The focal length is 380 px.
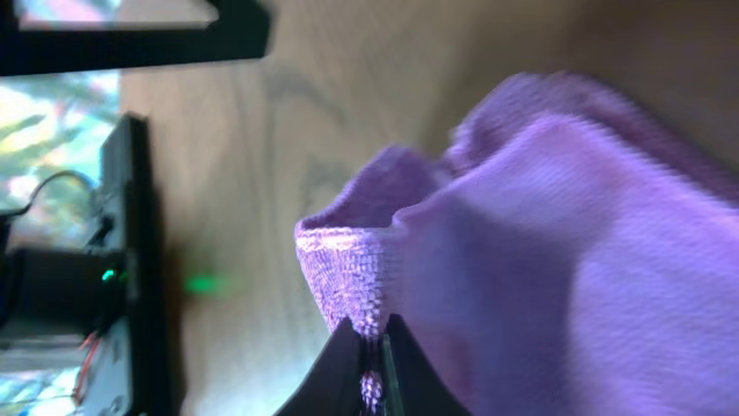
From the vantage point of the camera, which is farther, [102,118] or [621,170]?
[102,118]

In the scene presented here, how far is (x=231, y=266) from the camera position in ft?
0.819

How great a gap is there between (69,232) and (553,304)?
1.268 feet

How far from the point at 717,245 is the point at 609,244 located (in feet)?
0.077

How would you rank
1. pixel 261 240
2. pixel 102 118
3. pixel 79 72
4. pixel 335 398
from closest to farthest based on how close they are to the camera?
pixel 335 398 → pixel 79 72 → pixel 261 240 → pixel 102 118

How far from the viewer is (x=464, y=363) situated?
122mm

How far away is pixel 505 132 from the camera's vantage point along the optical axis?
133 millimetres

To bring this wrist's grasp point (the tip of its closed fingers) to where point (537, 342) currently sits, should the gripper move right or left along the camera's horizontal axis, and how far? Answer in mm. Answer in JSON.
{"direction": "right", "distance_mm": 53}

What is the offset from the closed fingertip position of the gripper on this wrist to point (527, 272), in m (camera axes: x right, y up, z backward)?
(0.052, 0.014, -0.026)

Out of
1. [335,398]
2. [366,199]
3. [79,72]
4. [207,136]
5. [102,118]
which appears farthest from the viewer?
[102,118]

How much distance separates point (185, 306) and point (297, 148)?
5.68 inches

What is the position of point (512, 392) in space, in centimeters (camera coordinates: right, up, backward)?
(4.6, -5.8, -11.7)

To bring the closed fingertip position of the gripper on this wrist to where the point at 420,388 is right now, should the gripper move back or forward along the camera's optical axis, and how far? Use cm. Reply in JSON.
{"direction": "back", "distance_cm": 3.1}

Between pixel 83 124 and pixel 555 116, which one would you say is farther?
pixel 83 124

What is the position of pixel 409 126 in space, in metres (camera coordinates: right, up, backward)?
(0.022, 0.040, -0.189)

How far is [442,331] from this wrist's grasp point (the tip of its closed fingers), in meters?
0.040

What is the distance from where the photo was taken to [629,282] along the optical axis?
104mm

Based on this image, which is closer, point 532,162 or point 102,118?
point 532,162

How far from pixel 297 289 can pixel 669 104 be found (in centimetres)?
18.2

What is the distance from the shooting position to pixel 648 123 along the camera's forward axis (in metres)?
0.122

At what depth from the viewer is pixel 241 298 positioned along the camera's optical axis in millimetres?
235

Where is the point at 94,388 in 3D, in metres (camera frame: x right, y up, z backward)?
(-0.184, -0.123, -0.251)

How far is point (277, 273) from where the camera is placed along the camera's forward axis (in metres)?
0.221

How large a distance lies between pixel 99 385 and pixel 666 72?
34.9 cm

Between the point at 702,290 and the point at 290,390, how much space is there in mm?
175

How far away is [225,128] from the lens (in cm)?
29.8

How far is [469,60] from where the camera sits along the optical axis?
177mm
